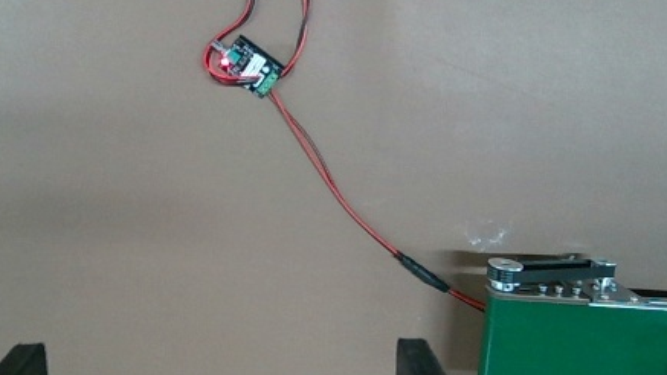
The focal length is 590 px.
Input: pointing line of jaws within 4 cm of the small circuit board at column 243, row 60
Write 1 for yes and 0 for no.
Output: 0
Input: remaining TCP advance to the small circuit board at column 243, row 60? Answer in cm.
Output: 36.4
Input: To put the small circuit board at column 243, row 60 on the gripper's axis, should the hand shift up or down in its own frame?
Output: up
